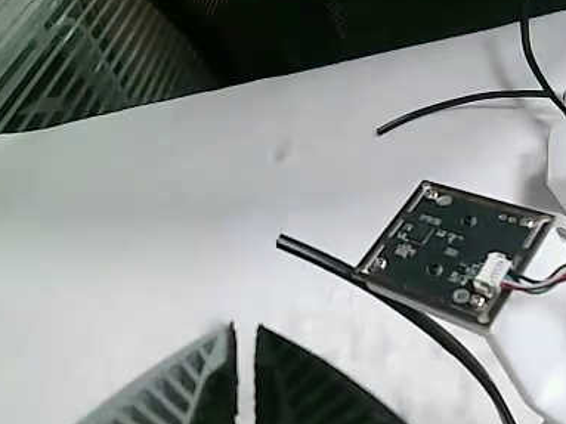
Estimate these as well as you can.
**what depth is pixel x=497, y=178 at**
Estimated at 41.6 cm.

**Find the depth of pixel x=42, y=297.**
Its depth is about 47.5 cm.

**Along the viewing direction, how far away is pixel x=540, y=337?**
Maybe 17.1 cm.

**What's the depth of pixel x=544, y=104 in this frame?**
Looks like 45.2 cm.

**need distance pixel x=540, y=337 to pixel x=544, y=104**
About 31.9 cm apart.

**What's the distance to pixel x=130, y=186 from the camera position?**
Its depth is about 54.5 cm.

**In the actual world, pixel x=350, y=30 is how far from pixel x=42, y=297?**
roughly 34.6 cm

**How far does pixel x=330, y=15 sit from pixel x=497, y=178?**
About 25.2 cm.

